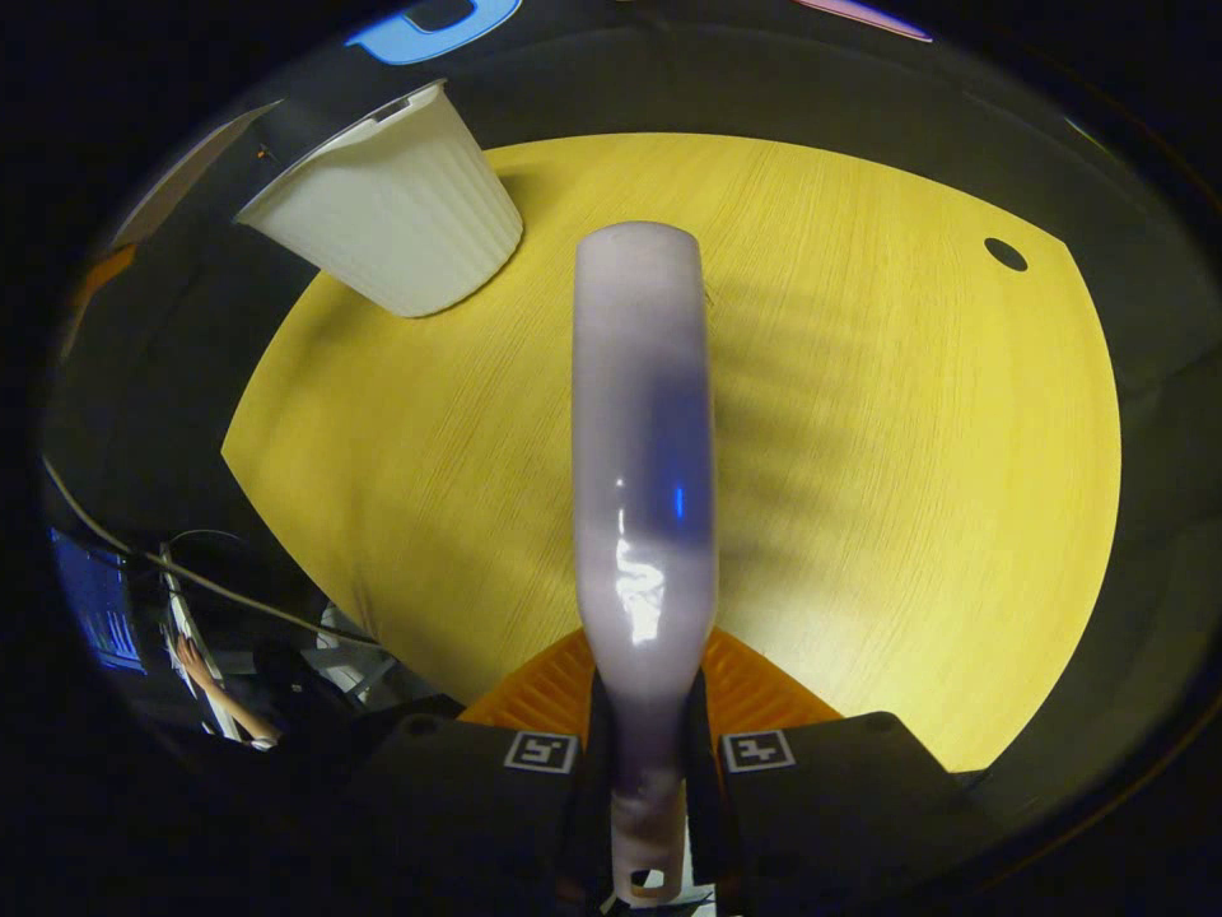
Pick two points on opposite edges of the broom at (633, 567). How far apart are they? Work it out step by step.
True size ~ 3.4 cm
Opposite edges: (575, 570), (716, 564)
Size in pixels = sqrt((716 - 575)**2 + (570 - 564)**2) = 141 px
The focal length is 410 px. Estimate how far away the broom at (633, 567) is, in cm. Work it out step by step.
Depth = focal length * true size / size in pixels = 410 * 3.4 / 141 = 9.9 cm
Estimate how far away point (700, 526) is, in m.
0.094
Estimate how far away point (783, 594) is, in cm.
18.6
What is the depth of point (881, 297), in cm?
19.8
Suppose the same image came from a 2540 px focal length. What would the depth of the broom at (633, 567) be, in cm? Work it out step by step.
Depth = focal length * true size / size in pixels = 2540 * 3.4 / 141 = 61.2 cm
